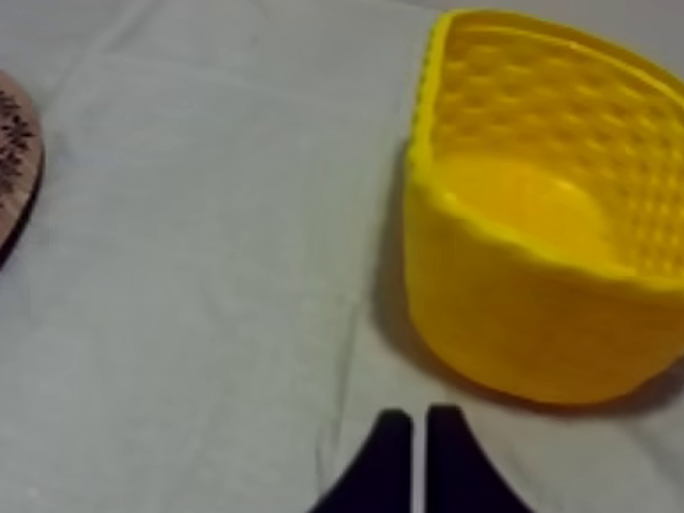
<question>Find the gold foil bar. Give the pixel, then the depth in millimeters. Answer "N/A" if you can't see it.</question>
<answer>N/A</answer>
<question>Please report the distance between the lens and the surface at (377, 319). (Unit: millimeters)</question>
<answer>349 mm</answer>
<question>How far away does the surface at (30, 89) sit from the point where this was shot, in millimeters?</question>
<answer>440 mm</answer>
